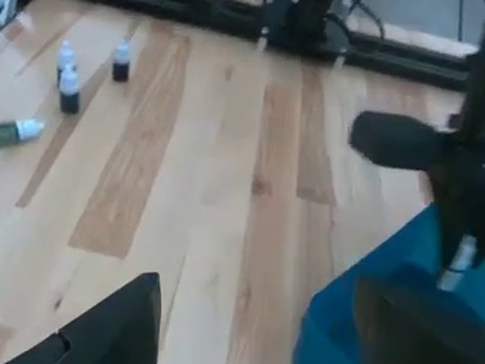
1. What's the camera depth reading for the bottle @ [457, 257] (millimeters)? Number only.
337
2. Which way is the bottle @ [457, 257] from the gripper, left or right?
right
